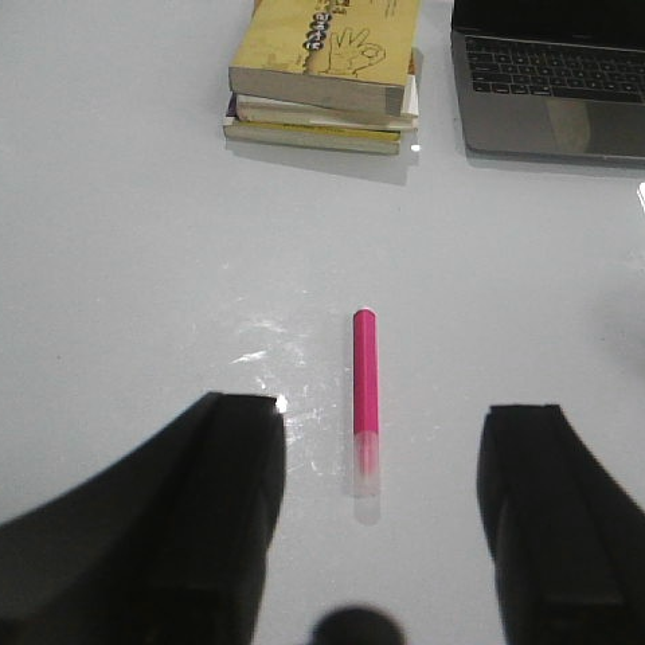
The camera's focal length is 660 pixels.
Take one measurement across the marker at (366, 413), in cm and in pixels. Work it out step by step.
Physical size ~ 12.4 cm
Opposite edges: (366, 309), (366, 495)
Size in pixels = 495 - 309 = 186 px
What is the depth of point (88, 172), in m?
0.531
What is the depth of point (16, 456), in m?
0.374
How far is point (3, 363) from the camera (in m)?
0.411
